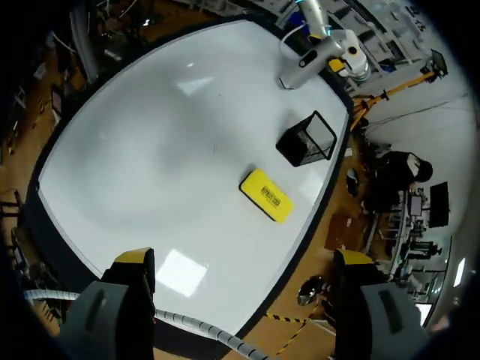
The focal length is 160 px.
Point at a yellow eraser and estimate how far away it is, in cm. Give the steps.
Pixel: (257, 187)
Opposite edges: (258, 206), (277, 186)
Apparent size = sqrt((277 - 258)^2 + (206 - 186)^2) = 28 px
True size ≈ 5.3 cm
Depth = focal length * true size / apparent size = 160 * 5.3 / 28 = 30.3 cm
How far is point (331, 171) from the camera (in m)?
0.404
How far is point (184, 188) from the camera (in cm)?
25.5
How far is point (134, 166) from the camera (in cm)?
22.5
